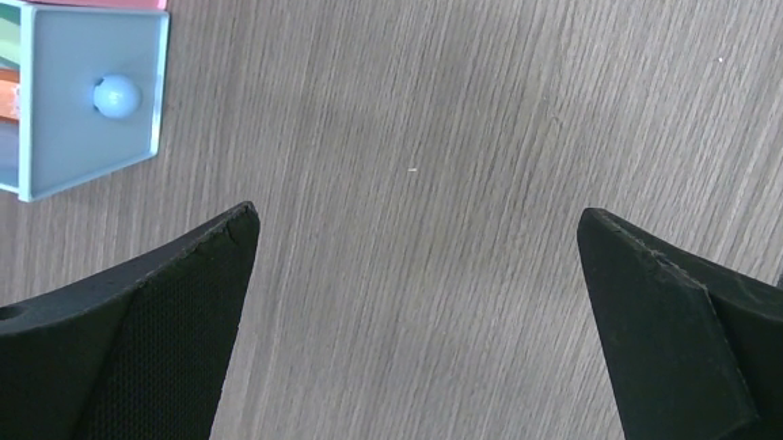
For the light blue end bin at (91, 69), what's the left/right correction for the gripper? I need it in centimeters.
13.7cm left.
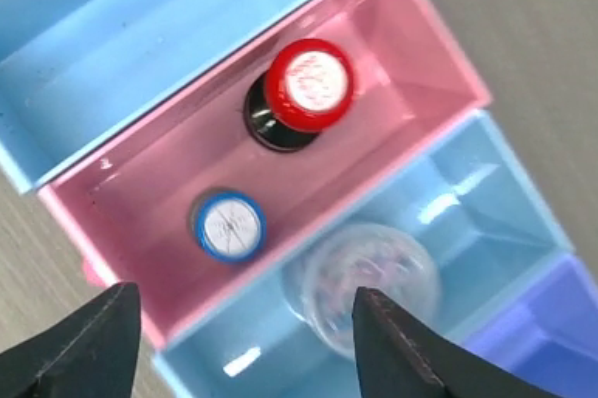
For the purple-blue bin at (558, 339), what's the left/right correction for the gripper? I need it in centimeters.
16.4cm right.
